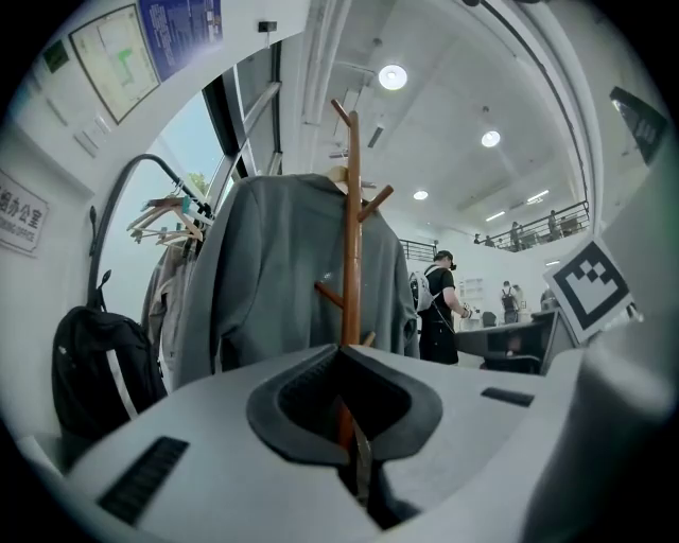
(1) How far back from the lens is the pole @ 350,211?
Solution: 0.3 m.
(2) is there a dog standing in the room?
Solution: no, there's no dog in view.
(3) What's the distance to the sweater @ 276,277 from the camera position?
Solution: 0.2 m.
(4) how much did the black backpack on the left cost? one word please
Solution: unknown
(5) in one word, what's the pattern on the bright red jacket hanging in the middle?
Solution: grey*
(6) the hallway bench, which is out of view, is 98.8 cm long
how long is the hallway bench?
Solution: 98.8 cm
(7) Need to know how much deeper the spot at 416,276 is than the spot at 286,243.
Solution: 1.4 m.
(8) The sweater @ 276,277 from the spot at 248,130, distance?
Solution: 2.1 m.
